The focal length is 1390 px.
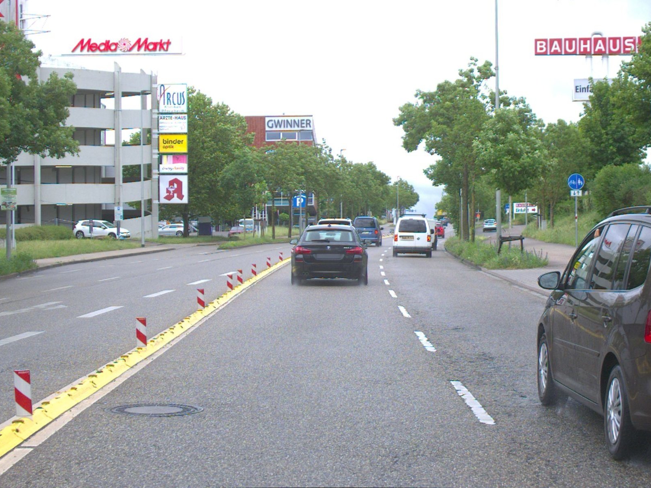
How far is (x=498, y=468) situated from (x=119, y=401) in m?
4.22

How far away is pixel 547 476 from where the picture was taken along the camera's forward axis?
336 inches

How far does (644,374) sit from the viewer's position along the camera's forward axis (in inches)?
338

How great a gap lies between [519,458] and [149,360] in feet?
23.3

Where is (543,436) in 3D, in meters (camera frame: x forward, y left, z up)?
(10.07, -1.58, -1.39)

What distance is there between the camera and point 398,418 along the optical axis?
10894mm

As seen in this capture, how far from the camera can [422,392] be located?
1276 centimetres

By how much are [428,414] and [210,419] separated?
1.75 m

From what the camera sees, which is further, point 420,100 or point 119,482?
point 420,100

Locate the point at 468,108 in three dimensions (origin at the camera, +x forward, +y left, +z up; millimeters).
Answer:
(74097, -7594, 7160)

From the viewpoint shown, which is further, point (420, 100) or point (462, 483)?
point (420, 100)

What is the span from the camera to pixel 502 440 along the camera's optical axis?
990 cm

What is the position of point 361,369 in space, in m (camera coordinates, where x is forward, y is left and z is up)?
(14.57, -0.37, -1.30)

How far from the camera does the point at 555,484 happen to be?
326 inches

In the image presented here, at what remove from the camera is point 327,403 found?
11776 mm

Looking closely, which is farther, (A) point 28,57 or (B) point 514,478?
(A) point 28,57

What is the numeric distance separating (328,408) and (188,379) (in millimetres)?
2520

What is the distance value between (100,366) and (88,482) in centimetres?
680

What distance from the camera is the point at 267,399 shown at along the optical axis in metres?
12.0

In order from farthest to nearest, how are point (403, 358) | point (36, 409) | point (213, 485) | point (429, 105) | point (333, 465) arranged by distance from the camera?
point (429, 105), point (403, 358), point (36, 409), point (333, 465), point (213, 485)

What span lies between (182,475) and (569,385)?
11.9 feet

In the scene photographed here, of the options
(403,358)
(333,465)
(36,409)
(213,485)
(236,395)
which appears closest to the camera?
(213,485)

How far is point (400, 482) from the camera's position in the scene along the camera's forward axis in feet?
27.2
